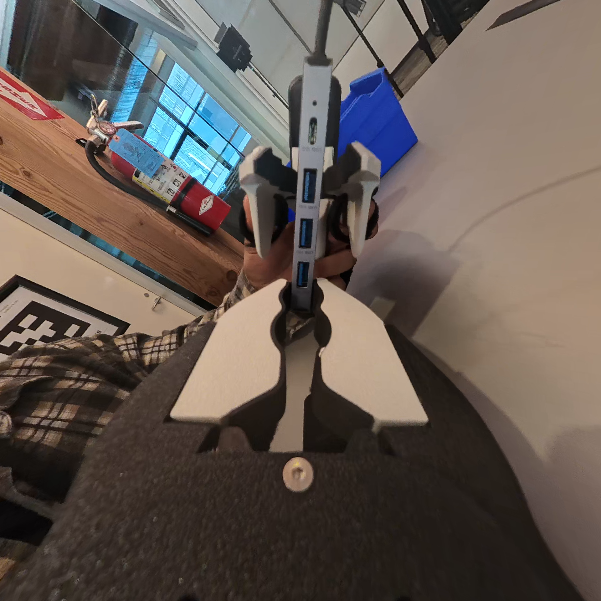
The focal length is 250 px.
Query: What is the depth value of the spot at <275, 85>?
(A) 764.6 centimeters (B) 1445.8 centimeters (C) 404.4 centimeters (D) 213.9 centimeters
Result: (C) 404.4 centimeters
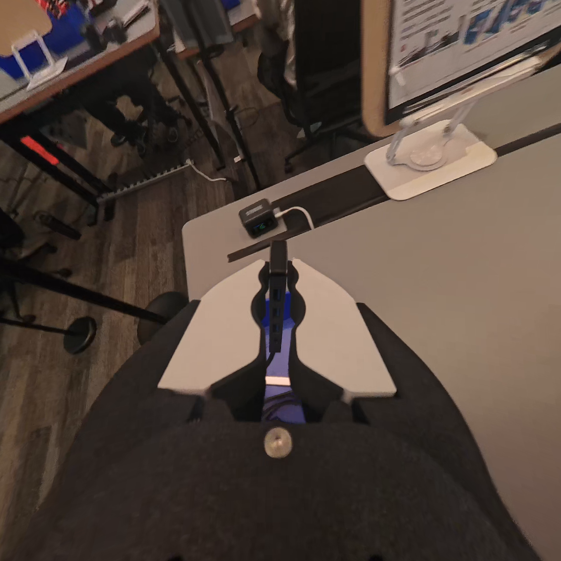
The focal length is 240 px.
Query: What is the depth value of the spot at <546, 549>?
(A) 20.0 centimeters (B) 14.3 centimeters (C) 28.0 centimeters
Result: (C) 28.0 centimeters
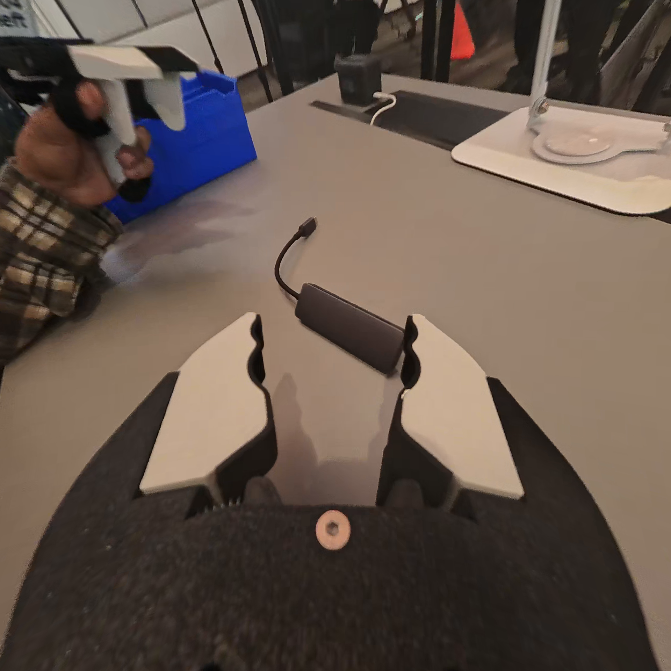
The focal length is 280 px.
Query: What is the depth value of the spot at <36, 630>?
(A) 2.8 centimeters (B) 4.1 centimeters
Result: (B) 4.1 centimeters
